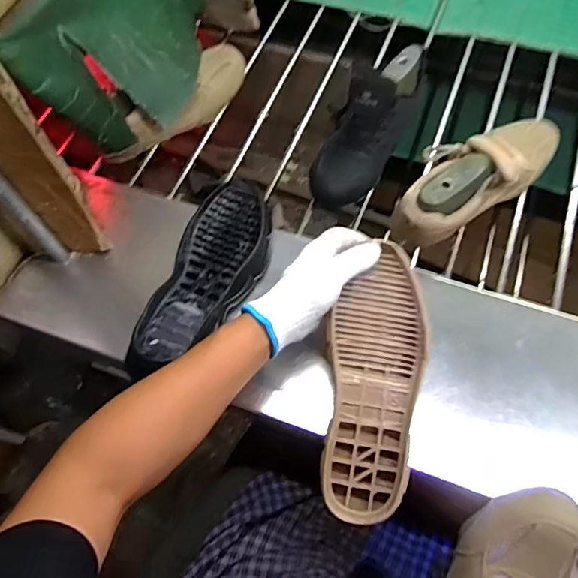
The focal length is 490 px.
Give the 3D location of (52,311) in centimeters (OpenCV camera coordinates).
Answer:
(-31.9, 3.1, 66.4)

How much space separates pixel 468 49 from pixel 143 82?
56.0 cm

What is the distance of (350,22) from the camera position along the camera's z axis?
0.901 m

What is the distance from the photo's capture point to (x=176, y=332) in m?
0.576

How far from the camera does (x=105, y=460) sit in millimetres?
399

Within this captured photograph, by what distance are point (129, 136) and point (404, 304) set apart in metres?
0.481

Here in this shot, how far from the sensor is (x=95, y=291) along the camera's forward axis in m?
0.688

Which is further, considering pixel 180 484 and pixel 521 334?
pixel 180 484

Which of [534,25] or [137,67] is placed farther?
[534,25]

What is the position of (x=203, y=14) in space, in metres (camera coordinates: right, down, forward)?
(-0.148, -0.473, 0.847)

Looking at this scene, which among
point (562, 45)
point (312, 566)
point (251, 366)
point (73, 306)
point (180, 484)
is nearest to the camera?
point (251, 366)

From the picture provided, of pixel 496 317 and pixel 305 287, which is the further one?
pixel 496 317

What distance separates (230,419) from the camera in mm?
1230

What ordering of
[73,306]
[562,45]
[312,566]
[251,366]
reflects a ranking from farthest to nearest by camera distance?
[562,45]
[73,306]
[312,566]
[251,366]

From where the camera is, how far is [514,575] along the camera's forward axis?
1.502 ft

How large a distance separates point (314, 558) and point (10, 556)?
1.241ft

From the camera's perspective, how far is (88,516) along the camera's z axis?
0.365 metres

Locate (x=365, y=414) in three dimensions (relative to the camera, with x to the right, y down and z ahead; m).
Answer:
(0.081, 0.133, 0.520)

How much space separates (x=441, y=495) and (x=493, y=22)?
79.2 cm

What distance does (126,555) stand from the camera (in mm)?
1092

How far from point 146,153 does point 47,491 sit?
1.831 ft

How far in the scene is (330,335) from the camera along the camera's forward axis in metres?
0.532

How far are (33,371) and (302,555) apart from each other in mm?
513
